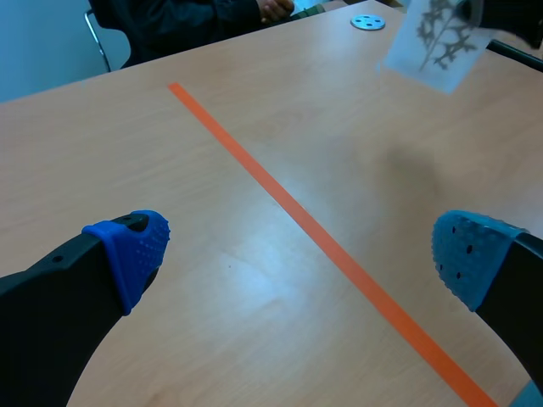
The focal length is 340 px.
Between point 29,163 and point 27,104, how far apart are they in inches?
5.29

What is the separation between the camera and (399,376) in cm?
27.6

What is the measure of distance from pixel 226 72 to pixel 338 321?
440mm

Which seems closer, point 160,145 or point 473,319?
point 473,319

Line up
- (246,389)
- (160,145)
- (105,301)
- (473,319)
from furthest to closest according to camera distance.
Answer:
1. (160,145)
2. (473,319)
3. (246,389)
4. (105,301)

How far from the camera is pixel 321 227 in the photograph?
36.8cm

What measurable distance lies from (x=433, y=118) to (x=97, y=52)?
3.289 ft

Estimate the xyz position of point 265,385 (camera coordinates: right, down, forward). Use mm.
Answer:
(-8, 143, 269)

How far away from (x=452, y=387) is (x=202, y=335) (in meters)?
0.214

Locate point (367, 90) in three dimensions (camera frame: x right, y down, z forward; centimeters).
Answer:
(15.0, -19.3, 53.5)

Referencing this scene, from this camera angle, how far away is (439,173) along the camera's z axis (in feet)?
1.397

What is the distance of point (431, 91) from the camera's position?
540 mm

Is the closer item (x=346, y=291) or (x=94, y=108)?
(x=346, y=291)

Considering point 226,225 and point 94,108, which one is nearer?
point 226,225

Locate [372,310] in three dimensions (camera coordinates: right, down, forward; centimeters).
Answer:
(9.1, 9.4, 31.0)

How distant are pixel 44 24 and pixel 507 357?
1211 millimetres

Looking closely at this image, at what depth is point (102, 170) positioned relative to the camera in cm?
41.3

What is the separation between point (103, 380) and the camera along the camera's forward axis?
10.59 inches

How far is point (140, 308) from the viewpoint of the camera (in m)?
0.307

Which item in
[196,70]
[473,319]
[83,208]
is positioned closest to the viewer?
[473,319]

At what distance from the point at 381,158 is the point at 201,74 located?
326mm

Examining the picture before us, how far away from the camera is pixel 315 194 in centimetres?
39.7

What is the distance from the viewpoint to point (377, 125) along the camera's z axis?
0.481 m
